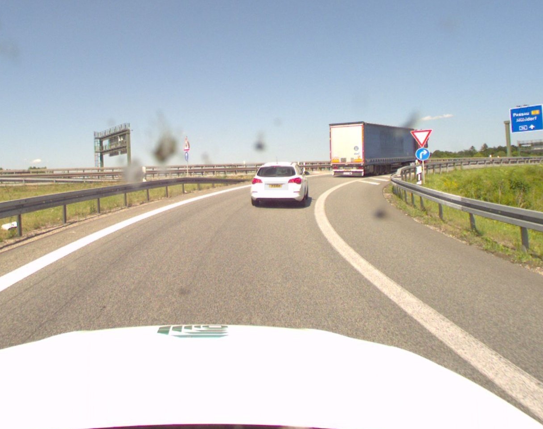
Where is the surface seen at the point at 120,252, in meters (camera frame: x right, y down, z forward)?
(-2.48, 0.63, 6.82)

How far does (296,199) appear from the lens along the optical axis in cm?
1381

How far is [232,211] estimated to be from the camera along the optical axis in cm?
1336

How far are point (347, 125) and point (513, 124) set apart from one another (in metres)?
58.7

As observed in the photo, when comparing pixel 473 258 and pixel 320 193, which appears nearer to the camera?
pixel 473 258

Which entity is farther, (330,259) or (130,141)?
(130,141)

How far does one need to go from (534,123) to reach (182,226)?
8167cm

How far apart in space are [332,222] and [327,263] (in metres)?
4.29

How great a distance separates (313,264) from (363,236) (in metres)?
2.85

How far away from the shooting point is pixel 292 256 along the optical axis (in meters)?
7.12

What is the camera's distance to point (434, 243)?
872 cm

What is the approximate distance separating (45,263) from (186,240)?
9.04ft

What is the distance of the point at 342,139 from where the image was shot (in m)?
33.1

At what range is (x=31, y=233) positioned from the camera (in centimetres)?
813

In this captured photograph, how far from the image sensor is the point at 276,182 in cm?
1377

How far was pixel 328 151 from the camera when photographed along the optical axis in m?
33.4

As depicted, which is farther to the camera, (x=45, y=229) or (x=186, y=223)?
(x=186, y=223)

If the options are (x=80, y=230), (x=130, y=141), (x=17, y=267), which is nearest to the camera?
(x=17, y=267)

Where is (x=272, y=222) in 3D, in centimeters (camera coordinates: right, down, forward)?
(-7, 18, 1073)

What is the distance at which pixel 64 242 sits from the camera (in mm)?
7250

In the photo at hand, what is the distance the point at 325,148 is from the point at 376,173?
4.62 meters

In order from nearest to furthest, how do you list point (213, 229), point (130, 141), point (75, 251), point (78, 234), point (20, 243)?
point (75, 251), point (20, 243), point (78, 234), point (213, 229), point (130, 141)

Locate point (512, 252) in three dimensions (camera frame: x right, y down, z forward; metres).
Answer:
(3.85, 0.55, 8.19)
